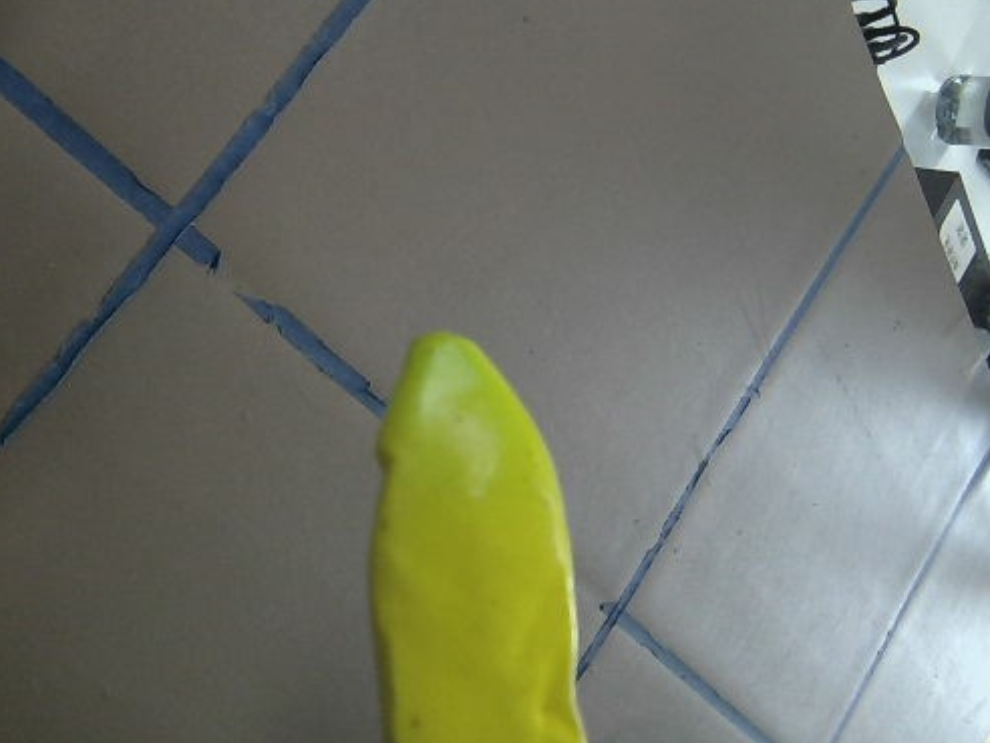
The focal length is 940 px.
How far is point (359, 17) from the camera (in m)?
0.389
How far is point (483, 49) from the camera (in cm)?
43.1
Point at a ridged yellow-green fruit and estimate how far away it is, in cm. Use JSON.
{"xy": [471, 558], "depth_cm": 14.2}
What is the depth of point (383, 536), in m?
0.145
